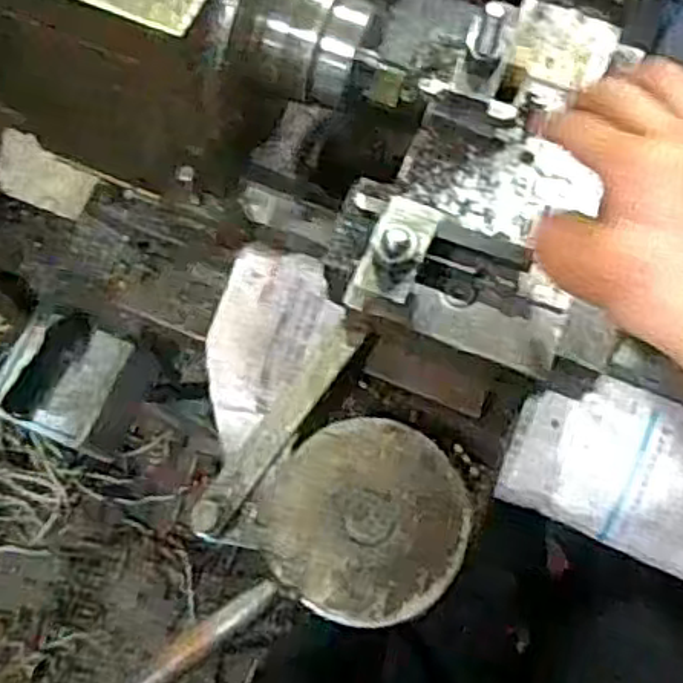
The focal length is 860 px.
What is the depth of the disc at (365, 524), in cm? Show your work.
Edge pixels: (255, 522), (475, 522)
Physical size ≈ 11.1 cm
Size in the image = 475 - 255 = 220 px
Depth = focal length · physical size / size in the image = 860 · 11.1 / 220 = 43.4 cm
